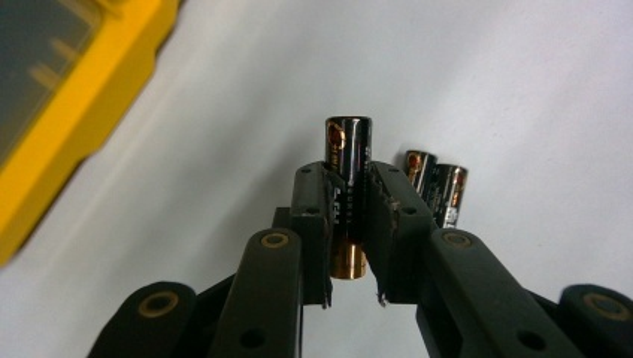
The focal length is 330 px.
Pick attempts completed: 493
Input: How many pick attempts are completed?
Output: 493 pick attempts have been completed.
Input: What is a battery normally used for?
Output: It is used to supply electrical power to devices.
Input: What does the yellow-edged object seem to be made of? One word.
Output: Plastic
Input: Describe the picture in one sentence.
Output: A black robotic gripper holds a black and copper battery above a white surface, with two more batteries beside it and a yellow-edged object in the upper left corner.
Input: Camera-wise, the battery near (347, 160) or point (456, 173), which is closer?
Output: battery near (347, 160)
